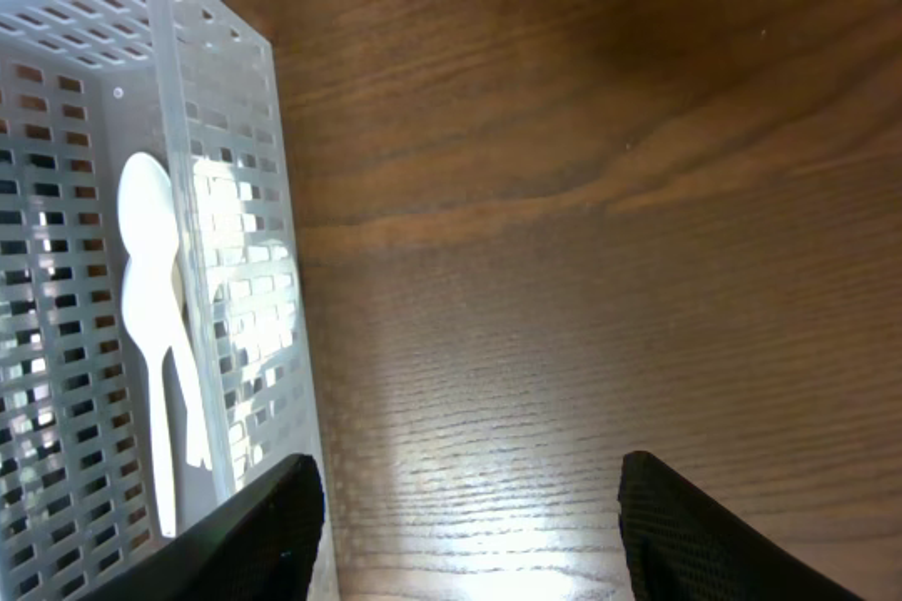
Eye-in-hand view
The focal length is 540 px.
Question: I'm aiming for the perforated container at (77, 82): left or right from here? Tell me briefly.
Answer: That's left.

Question: How far ahead along the tool axis is the perforated container at (77, 82) from the TCP? Tell me briefly.
Answer: It's 23cm.

Question: camera view, up or down, to get the fingers pointed at the perforated container at (77, 82)
Tell me briefly.
Answer: Go up to aim at the perforated container at (77, 82).

